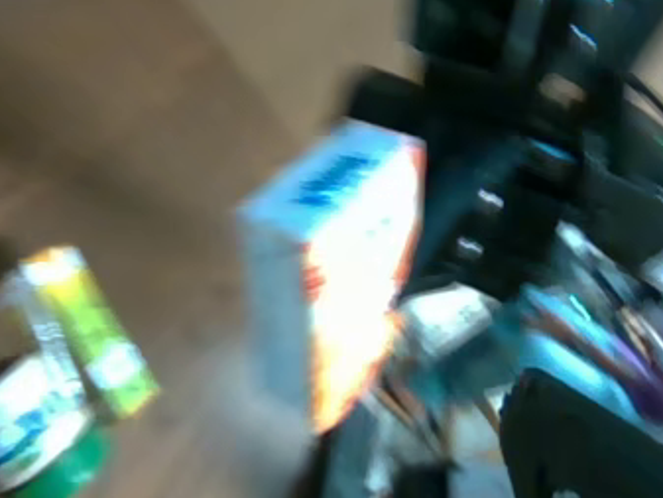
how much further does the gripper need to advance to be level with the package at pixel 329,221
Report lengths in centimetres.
6.3 centimetres.
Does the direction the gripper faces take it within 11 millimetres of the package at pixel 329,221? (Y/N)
N.
